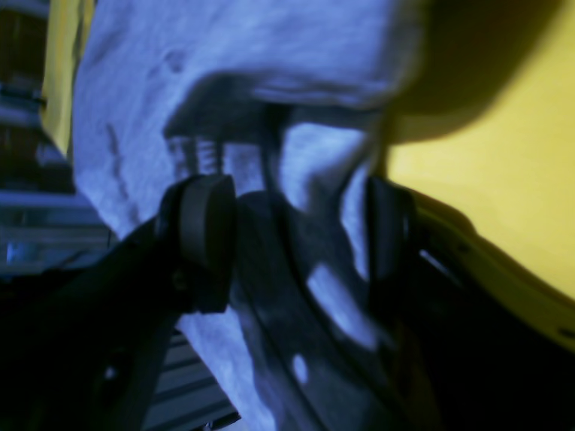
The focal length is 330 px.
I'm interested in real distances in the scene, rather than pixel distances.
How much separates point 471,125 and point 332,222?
49 millimetres

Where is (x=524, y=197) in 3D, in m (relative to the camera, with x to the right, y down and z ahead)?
(0.061, -0.005, 0.082)

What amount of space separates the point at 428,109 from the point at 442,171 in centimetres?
2.0

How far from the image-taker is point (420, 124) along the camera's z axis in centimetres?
10.2

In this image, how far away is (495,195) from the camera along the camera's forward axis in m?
0.09

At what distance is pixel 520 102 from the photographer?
84 mm

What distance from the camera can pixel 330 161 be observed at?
107 millimetres

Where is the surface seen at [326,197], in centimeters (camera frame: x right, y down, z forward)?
(1.3, -0.6, 10.9)

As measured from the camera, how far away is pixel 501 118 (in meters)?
0.09

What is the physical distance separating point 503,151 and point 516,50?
0.088ft

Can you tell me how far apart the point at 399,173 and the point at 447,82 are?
0.03m

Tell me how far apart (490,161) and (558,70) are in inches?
1.01

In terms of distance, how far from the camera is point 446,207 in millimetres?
96

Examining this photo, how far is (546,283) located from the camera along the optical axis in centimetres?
7.9

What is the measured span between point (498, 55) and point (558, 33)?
0.52 inches

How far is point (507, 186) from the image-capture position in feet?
0.28

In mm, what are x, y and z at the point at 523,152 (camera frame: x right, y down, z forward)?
(61, -16, 83)

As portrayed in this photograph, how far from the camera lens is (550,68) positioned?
7.9cm
